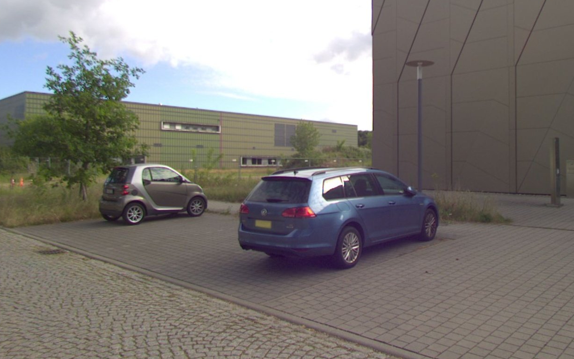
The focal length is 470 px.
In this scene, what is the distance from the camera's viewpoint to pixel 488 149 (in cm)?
1808

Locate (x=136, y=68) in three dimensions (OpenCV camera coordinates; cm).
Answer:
(-500, -363, 1593)

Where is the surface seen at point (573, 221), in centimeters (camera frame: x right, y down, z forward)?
(681, 100, 1054)

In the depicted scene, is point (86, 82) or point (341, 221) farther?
point (86, 82)

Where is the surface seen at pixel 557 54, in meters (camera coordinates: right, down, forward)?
(9.96, -4.44, 16.05)

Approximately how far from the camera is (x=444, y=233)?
961 centimetres

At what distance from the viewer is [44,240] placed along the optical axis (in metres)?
10.9

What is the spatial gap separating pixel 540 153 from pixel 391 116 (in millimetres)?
6901

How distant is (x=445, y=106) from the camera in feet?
63.8

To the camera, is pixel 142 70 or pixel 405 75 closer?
pixel 142 70

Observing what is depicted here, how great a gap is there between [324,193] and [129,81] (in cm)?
1087

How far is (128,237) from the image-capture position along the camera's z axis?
35.6 ft

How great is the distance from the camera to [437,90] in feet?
64.5

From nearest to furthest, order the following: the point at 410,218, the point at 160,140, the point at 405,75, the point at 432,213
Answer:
the point at 410,218, the point at 432,213, the point at 405,75, the point at 160,140

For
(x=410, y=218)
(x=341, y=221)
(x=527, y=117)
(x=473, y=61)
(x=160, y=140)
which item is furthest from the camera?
(x=160, y=140)

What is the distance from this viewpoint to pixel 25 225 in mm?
13216

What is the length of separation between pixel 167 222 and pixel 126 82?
516 centimetres

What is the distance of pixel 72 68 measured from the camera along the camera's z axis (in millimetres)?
15930

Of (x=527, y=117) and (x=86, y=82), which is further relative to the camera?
(x=527, y=117)

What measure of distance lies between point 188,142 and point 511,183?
6468cm

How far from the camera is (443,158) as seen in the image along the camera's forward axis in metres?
19.5

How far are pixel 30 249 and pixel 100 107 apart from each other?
737 centimetres

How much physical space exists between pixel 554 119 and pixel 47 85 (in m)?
17.8
